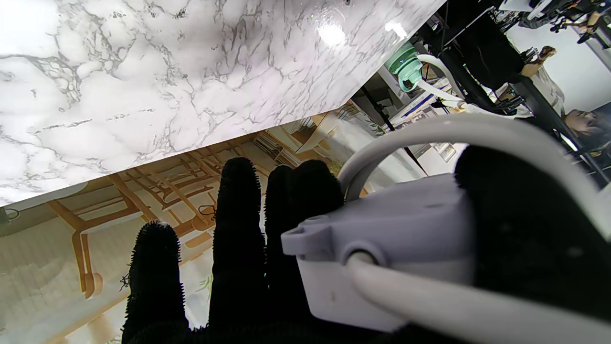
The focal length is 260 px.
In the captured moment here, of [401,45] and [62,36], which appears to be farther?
[401,45]

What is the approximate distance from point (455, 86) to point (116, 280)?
1038 millimetres

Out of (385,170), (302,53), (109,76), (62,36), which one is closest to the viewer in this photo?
(62,36)

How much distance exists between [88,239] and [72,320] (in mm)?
164

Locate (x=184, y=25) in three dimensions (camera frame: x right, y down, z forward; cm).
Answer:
(-11.6, -15.1, 26.3)

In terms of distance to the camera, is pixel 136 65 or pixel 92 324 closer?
pixel 136 65

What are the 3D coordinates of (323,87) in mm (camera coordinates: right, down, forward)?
(59, -212, 636)

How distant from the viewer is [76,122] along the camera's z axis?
11.27 inches

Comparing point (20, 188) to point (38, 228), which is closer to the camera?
point (20, 188)

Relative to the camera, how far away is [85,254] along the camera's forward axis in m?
0.54

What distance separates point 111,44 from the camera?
0.771ft

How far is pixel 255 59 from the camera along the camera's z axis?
0.38m

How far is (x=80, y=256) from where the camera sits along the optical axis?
1.737 ft

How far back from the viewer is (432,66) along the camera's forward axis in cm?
88.6

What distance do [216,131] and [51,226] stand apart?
0.42m

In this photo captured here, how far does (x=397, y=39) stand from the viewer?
0.66 m

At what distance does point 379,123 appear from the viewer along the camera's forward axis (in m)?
1.40

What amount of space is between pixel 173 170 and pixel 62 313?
16.80 inches

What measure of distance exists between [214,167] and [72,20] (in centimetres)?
67.1

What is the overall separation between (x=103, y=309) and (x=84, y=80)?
450mm

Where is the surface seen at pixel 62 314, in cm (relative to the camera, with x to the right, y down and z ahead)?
(-42.4, 25.1, 45.9)

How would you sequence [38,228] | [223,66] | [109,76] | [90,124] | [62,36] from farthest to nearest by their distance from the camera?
[38,228], [223,66], [90,124], [109,76], [62,36]

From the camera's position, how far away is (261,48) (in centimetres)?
37.0
